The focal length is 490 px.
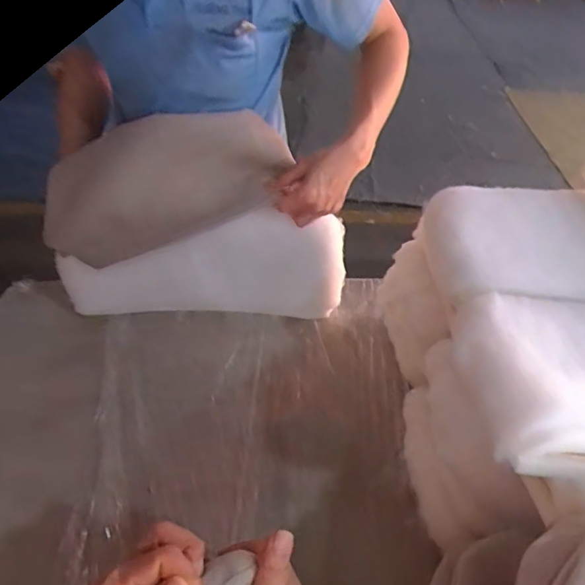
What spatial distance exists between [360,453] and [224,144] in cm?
49.7

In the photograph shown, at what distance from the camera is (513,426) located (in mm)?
406

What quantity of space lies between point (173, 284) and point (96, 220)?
171 mm

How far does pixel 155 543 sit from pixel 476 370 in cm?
31.3

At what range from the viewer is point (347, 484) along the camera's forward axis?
661mm

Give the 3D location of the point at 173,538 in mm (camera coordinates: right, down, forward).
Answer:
(-91, 187, 373)

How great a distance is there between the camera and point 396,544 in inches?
23.03

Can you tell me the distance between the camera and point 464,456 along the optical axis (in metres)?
0.512

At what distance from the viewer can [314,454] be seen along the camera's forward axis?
0.697 m

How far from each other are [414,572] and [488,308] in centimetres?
31.0

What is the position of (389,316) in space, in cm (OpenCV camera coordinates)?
(14.2, 3.5, 72.1)

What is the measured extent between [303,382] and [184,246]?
28.3 cm

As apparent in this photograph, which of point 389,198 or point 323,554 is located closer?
point 323,554

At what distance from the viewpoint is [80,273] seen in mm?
785

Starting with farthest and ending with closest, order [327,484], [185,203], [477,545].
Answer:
[185,203], [327,484], [477,545]

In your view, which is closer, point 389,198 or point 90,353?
point 90,353

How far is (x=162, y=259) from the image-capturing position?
76.2 cm

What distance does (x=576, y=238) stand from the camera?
624 mm

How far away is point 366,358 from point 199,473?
318mm

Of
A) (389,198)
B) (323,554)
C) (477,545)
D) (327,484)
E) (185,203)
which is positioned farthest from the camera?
(389,198)

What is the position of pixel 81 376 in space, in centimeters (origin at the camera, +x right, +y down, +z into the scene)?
(-33.0, 13.1, 76.5)

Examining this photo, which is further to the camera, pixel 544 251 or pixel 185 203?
pixel 185 203

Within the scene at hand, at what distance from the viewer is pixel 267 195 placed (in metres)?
0.721
